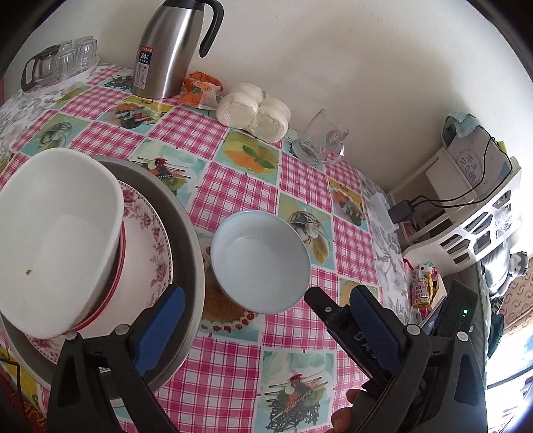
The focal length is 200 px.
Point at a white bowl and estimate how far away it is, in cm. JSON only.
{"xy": [260, 259], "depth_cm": 23.8}
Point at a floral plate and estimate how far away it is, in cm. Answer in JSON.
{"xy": [147, 271], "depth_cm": 16.1}
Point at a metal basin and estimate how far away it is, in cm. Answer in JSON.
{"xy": [187, 260], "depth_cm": 16.5}
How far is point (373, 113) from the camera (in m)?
0.45
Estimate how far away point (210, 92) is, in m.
0.35
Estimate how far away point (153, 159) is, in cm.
25.8
